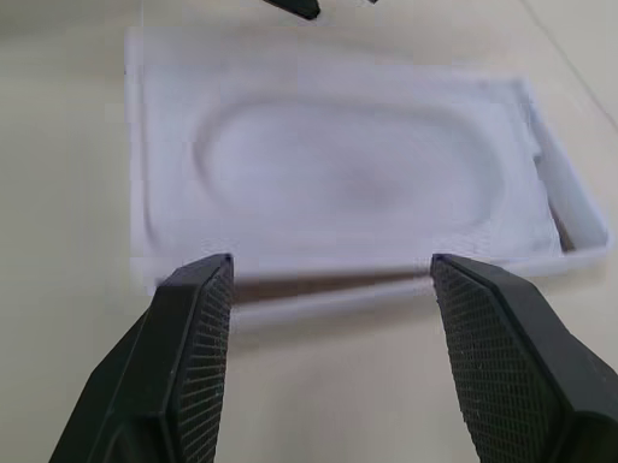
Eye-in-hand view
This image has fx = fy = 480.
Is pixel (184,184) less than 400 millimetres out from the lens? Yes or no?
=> Yes
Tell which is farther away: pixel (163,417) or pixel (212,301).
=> pixel (212,301)
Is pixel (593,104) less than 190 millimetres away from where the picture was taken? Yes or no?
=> No
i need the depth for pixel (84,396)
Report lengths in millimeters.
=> 60
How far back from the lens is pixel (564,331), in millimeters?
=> 68
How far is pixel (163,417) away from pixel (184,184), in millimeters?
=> 107
